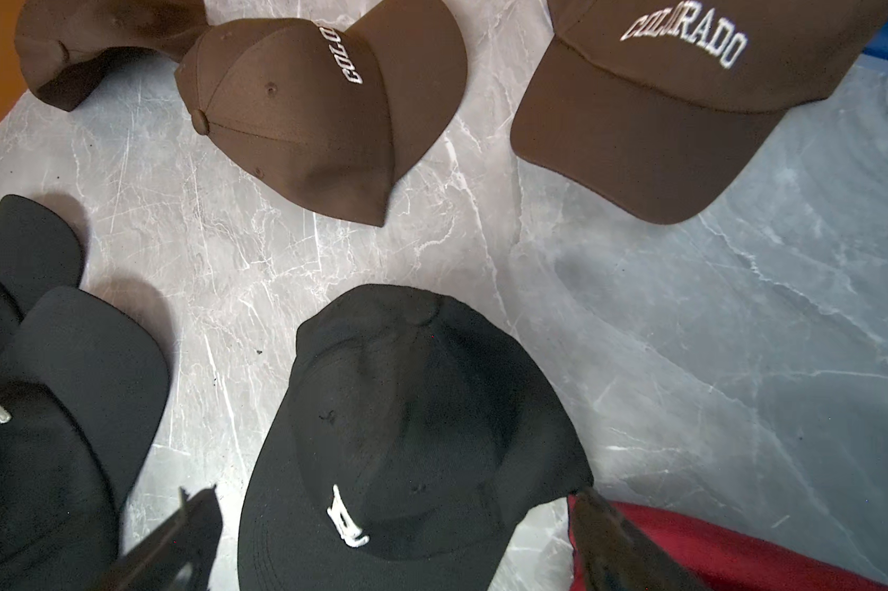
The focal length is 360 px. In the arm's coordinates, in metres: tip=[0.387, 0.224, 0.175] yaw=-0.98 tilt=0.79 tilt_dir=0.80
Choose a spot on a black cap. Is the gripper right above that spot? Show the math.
Black cap: pixel (15, 473)
Spot straight below the gripper: (428, 474)
Error right in the image ≈ -0.303 m
Error up in the image ≈ -0.014 m
Image right, in the arm's axes = (cos(yaw), sin(yaw)) = (cos(-0.98), sin(-0.98)) = (0.557, -0.830)
Image up, in the arm's axes = (-sin(yaw), cos(yaw)) = (0.830, 0.557)
Move = error right × image right + error up × image up = -0.303 × (0.557, -0.830) + (-0.014) × (0.830, 0.557) = (-0.180, 0.244) m
New position = tip + move = (0.387, 0.224) + (-0.180, 0.244) = (0.207, 0.468) m
Distance to move = √((-0.180)² + 0.244²) = 0.303 m
Lined up (within 0.02 m)? 0.303 ≥ 0.02, so no
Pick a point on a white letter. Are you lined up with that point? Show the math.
White letter: pixel (740, 40)
Spot straight below the gripper: (428, 474)
Error right in the image ≈ 0.188 m
Error up in the image ≈ 0.227 m
Image right, in the arm's axes = (cos(yaw), sin(yaw)) = (cos(-0.98), sin(-0.98)) = (0.557, -0.830)
Image up, in the arm's axes = (-sin(yaw), cos(yaw)) = (0.830, 0.557)
Move = error right × image right + error up × image up = 0.188 × (0.557, -0.830) + 0.227 × (0.830, 0.557) = (0.293, -0.030) m
New position = tip + move = (0.387, 0.224) + (0.293, -0.030) = (0.680, 0.194) m
Distance to move = √(0.293² + (-0.030)²) = 0.295 m
Lined up (within 0.02 m)? 0.295 ≥ 0.02, so no
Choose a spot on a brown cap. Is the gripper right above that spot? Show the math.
Brown cap: pixel (326, 108)
Spot straight below the gripper: (428, 474)
Error right in the image ≈ -0.071 m
Error up in the image ≈ 0.221 m
Image right, in the arm's axes = (cos(yaw), sin(yaw)) = (cos(-0.98), sin(-0.98)) = (0.557, -0.830)
Image up, in the arm's axes = (-sin(yaw), cos(yaw)) = (0.830, 0.557)
Move = error right × image right + error up × image up = -0.071 × (0.557, -0.830) + 0.221 × (0.830, 0.557) = (0.144, 0.182) m
New position = tip + move = (0.387, 0.224) + (0.144, 0.182) = (0.531, 0.406) m
Distance to move = √(0.144² + 0.182²) = 0.232 m
Lined up (within 0.02 m)? 0.232 ≥ 0.02, so no
